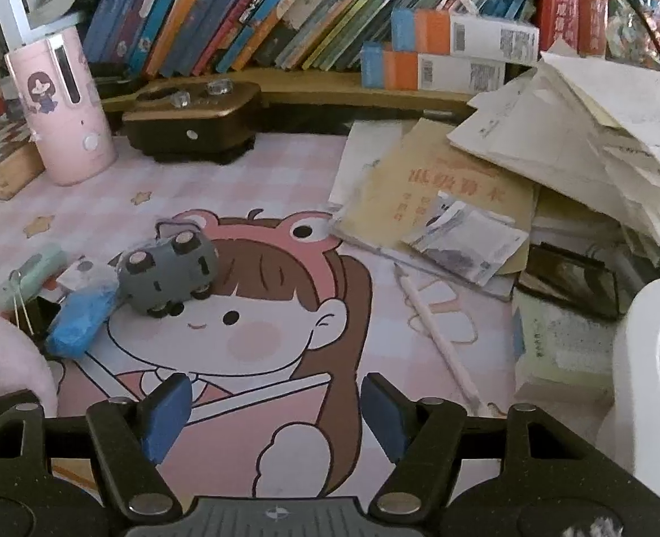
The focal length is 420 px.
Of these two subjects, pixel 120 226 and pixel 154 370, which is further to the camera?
pixel 120 226

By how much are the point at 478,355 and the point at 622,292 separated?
0.390 feet

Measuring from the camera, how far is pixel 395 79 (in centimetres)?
39.2

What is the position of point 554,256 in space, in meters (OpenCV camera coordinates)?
(0.152, -0.009, 0.257)

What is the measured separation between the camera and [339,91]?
0.405 m

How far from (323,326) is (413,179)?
0.487 feet

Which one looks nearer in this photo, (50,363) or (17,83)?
(50,363)

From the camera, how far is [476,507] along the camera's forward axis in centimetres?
5.4

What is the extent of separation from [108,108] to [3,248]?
0.799 feet

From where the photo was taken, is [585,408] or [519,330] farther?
[519,330]

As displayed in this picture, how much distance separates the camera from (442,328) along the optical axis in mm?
229

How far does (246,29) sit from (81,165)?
24.8cm

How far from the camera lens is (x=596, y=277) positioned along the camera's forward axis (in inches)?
9.45

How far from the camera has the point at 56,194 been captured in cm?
37.7

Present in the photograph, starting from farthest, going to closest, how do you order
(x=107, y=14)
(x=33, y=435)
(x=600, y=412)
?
(x=107, y=14)
(x=600, y=412)
(x=33, y=435)

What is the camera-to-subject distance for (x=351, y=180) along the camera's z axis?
0.336 meters

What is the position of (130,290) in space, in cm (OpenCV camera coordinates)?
(-11.6, 1.3, 22.7)

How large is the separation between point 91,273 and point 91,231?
8.5 cm

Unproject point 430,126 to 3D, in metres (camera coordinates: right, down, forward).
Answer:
(0.099, -0.134, 0.381)

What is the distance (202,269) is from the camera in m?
0.247

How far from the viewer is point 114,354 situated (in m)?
0.224

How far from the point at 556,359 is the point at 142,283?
0.233 metres

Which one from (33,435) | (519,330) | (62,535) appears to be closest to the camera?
(62,535)
